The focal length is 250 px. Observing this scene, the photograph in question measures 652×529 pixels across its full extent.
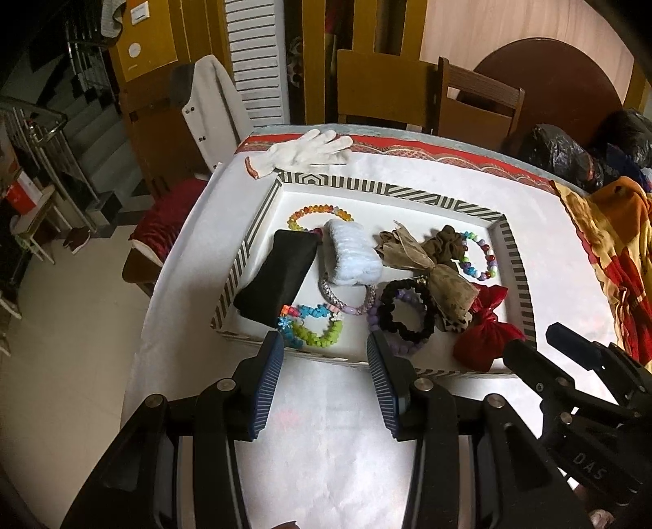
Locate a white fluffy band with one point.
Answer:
(355,254)

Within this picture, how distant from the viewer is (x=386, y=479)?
0.536ft

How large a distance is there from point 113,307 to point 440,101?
1.824m

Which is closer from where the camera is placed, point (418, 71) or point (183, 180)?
point (418, 71)

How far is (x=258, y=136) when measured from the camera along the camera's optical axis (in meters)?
0.452

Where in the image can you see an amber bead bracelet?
(304, 216)

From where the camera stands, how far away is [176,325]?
9.44 inches

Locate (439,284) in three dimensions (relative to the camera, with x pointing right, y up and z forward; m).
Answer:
(0.115, -0.011, 0.239)

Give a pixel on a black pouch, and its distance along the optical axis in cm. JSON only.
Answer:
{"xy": [277, 281], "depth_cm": 23.6}

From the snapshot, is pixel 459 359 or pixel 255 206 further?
pixel 255 206

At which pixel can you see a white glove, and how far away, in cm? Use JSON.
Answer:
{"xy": [310, 149], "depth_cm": 40.0}

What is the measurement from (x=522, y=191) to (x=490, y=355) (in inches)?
15.98

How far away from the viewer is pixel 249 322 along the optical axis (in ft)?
0.780

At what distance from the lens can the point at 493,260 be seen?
11.03 inches

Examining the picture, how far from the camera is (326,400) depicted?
206 mm

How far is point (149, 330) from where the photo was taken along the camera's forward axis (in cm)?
23.9

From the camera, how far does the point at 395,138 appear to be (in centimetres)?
45.2

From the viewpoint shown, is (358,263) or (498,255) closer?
(358,263)

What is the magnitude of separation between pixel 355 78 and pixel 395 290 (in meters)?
0.831

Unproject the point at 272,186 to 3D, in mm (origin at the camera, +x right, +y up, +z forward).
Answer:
(-69, 112, 302)

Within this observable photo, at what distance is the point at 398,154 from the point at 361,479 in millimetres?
491

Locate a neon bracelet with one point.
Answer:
(314,326)
